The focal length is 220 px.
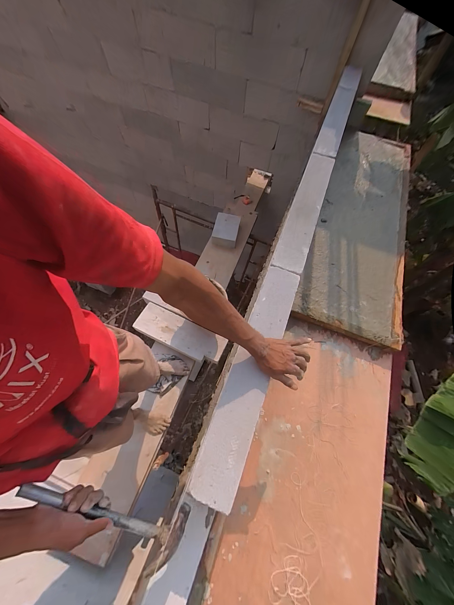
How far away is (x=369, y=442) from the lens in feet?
2.458

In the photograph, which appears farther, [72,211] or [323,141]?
[323,141]

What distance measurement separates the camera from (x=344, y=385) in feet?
2.721

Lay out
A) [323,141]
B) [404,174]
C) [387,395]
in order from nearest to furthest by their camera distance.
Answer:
[387,395], [323,141], [404,174]

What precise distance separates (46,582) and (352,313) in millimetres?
1736

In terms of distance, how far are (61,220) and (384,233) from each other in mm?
1377

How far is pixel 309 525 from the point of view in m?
0.660

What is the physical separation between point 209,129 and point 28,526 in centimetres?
274.6

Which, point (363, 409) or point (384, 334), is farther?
point (384, 334)

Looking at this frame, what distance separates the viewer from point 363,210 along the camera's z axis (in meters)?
1.217

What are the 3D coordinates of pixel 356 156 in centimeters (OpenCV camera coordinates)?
(88.7, -99.9, 147.6)

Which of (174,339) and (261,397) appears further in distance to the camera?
(174,339)

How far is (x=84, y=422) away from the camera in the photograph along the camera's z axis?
37.4 centimetres

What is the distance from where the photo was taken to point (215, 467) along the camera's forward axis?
1.504 feet

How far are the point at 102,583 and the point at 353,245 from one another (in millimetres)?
2020

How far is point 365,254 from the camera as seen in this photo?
41.68 inches

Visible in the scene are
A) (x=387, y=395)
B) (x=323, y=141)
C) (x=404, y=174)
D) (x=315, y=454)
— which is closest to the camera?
(x=315, y=454)

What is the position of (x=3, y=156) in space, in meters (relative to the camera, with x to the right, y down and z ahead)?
(-0.150, -0.098, 0.144)

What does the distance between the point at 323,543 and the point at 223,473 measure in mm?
506

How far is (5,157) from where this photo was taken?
145 mm

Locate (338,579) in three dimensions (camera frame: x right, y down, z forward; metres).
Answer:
(0.319, 0.797, 0.619)

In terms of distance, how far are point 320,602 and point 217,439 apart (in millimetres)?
611

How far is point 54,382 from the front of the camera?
27.3 centimetres
